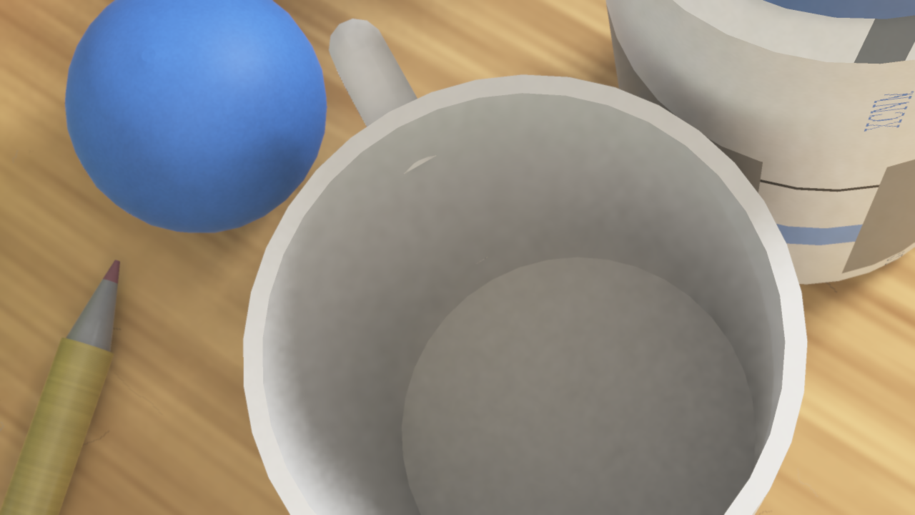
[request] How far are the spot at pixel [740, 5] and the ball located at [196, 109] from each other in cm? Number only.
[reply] 13
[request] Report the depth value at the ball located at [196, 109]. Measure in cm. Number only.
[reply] 27
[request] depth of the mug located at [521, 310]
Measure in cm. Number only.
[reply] 30
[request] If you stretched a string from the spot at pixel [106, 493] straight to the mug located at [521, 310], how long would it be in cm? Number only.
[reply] 10
